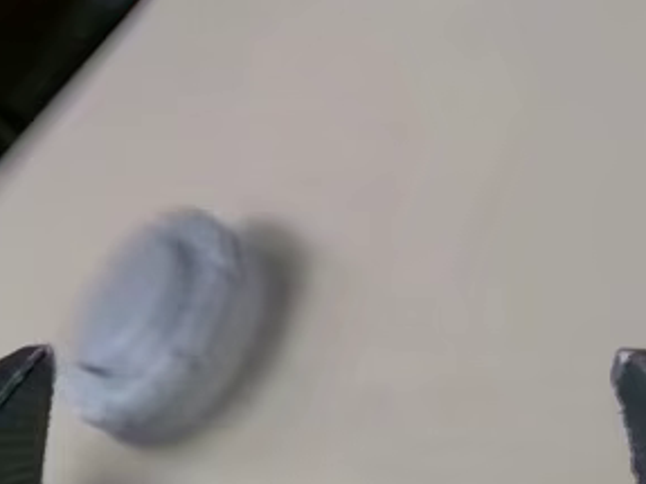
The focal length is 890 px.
Operator: Could you estimate how far pixel column 212, row 408 is from the camera? I need it in cm.
Robot: 30.4 centimeters
Operator: Range to pixel column 176, row 480? I need it in cm.
Robot: 29.5 centimeters
Operator: Identify whichever of pixel column 212, row 212 and pixel column 115, row 482 lies farther from the camera.
Robot: Pixel column 212, row 212
Operator: What's the spatial distance between pixel column 12, row 437 and pixel column 115, row 482? I need it in cm.
Robot: 24.2 centimeters
Operator: Along the viewing direction, how far away is pixel column 32, row 415? I need it in cm.
Robot: 9.3 centimeters
